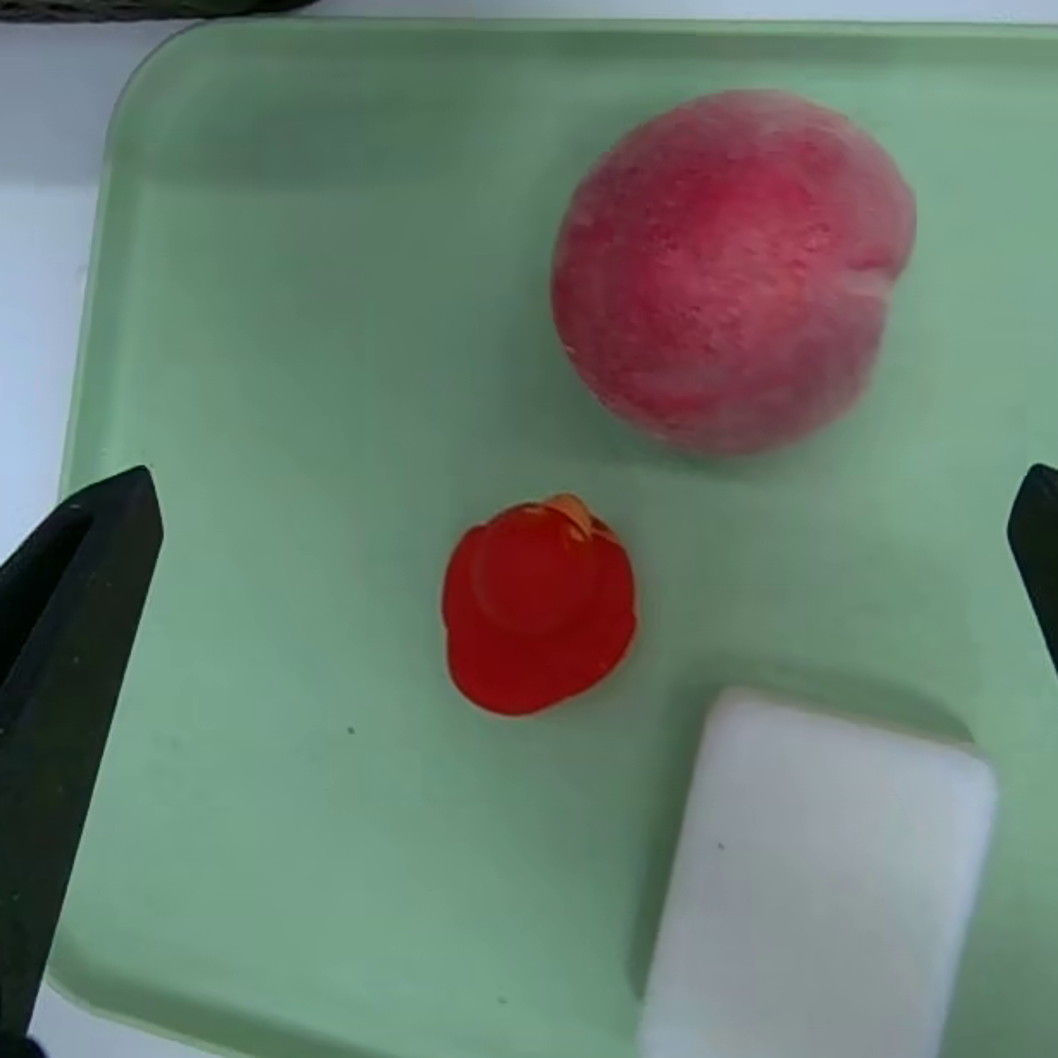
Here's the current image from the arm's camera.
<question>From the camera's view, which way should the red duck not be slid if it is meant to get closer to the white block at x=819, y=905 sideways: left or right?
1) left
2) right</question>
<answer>1)</answer>
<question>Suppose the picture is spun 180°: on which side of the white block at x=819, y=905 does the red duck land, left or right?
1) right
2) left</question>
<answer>1)</answer>
